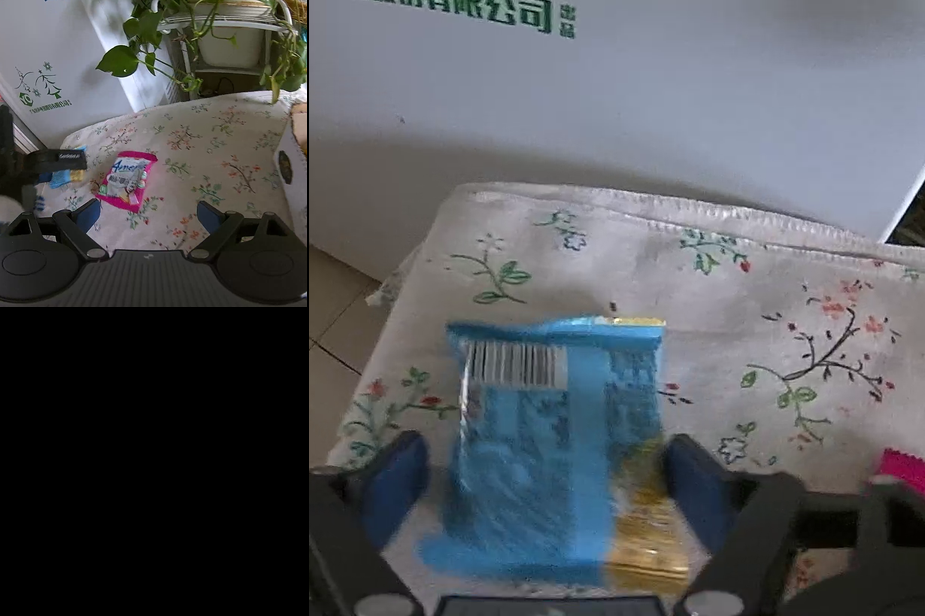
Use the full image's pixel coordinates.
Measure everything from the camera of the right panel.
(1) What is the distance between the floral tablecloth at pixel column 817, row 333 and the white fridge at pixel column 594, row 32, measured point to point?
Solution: 0.143 metres or so.
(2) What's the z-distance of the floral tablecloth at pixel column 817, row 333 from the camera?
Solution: I'd estimate 0.196 metres.
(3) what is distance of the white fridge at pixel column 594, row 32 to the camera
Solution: The depth is 0.202 metres.
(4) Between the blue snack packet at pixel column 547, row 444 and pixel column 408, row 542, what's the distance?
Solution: About 0.045 metres apart.
